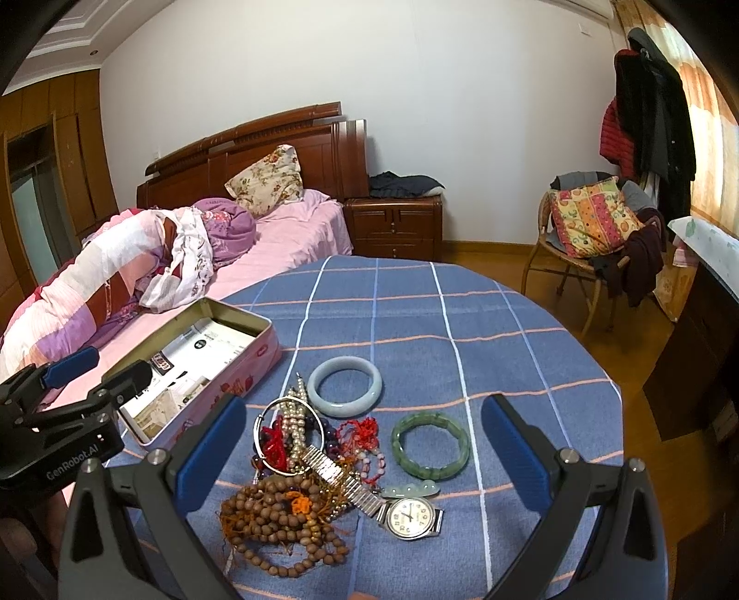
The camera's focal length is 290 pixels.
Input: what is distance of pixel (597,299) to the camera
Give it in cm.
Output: That's 78 centimeters.
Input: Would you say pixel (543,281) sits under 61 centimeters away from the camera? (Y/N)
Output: N
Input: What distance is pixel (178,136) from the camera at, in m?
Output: Approximately 1.59 meters.
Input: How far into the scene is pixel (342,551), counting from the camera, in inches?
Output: That's 6 inches.
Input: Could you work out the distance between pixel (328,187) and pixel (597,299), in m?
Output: Around 1.47 meters.
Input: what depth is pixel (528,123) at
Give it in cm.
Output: Roughly 126 centimeters.
